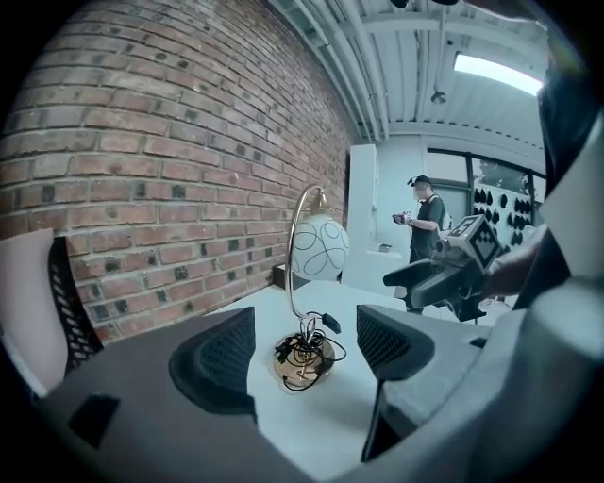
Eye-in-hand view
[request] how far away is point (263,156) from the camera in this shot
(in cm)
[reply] ~53.9 cm.
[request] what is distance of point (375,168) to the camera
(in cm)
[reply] ~131.0 cm.
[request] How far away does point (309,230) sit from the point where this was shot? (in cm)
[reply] ~24.6 cm.
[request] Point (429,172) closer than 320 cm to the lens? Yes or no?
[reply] Yes.
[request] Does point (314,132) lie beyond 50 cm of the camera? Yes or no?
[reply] Yes.
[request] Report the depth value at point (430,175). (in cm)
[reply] ~182.2 cm.
